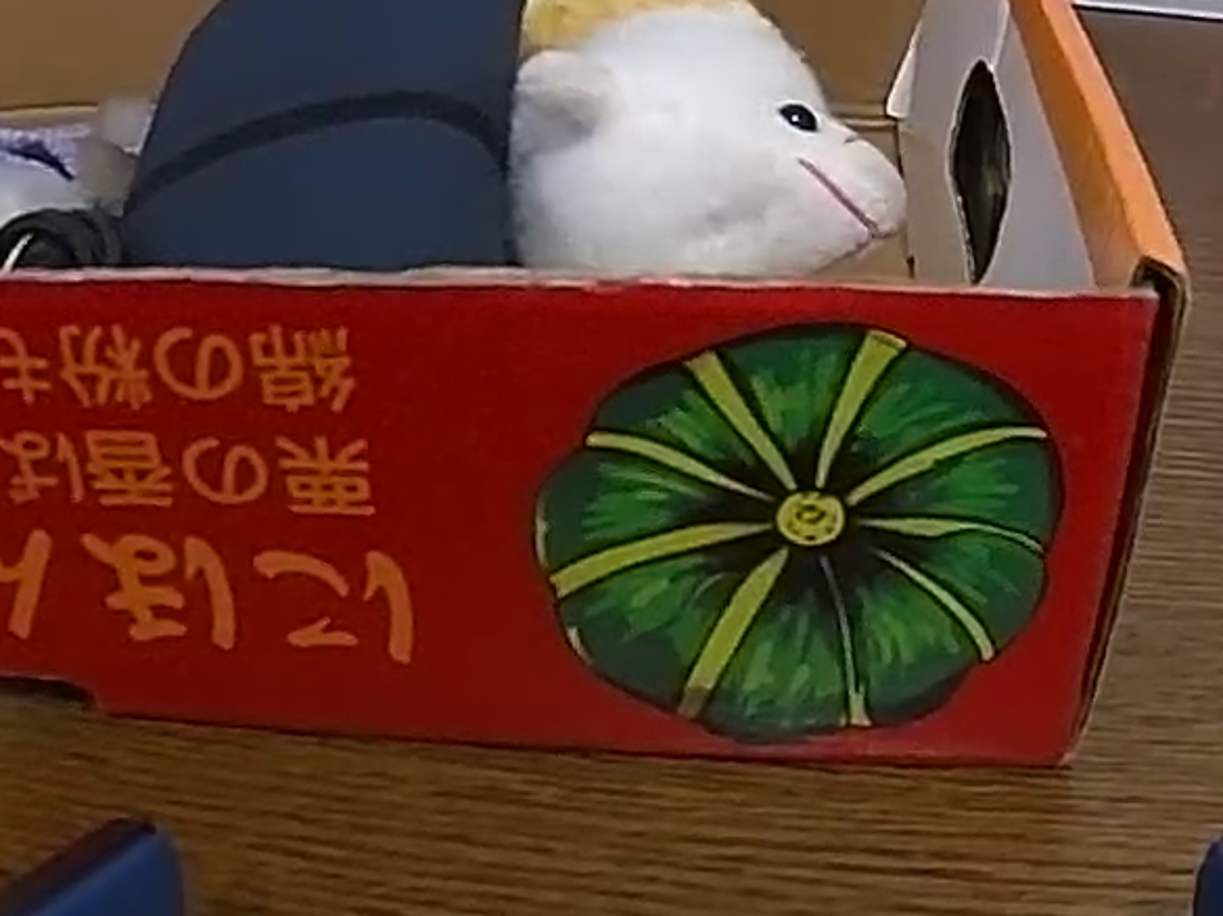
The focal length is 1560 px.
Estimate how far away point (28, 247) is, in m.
0.22
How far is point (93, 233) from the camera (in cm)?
21.5
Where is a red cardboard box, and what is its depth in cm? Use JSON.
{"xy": [837, 513], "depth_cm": 17.3}
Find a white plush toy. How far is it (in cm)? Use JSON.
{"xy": [674, 134], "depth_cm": 22.6}
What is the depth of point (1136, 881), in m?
0.18
